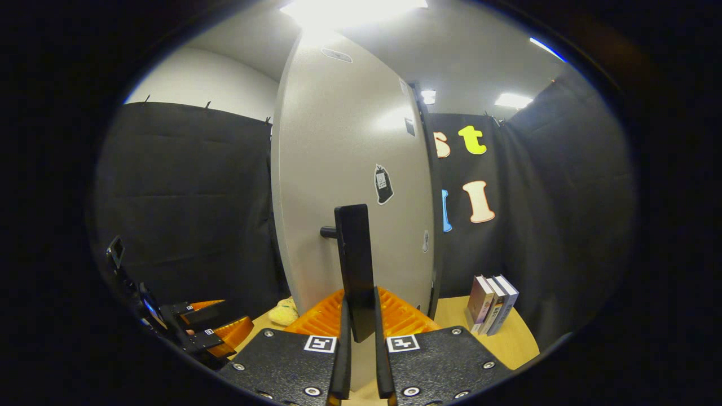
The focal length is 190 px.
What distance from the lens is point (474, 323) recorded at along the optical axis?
0.570 ft

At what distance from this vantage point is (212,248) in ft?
1.069

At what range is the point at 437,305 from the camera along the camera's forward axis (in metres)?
0.276

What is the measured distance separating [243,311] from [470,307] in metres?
0.535

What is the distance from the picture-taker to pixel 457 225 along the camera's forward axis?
387 millimetres

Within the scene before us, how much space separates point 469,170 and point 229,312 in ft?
2.471

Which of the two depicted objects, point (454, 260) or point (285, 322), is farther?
point (454, 260)

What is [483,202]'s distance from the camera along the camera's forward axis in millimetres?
373

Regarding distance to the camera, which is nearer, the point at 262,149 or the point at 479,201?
the point at 479,201

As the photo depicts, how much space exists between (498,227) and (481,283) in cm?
24.3

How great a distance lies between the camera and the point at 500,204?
0.355m

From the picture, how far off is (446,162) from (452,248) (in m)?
0.246

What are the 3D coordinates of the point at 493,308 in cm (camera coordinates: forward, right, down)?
(14.6, 16.4, 14.3)

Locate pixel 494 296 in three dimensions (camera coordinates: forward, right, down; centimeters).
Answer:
(15.2, 16.2, 12.5)

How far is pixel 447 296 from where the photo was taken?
0.360 meters

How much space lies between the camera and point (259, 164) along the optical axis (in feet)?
1.712

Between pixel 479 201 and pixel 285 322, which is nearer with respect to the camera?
pixel 285 322

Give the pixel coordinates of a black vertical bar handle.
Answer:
[354,270]
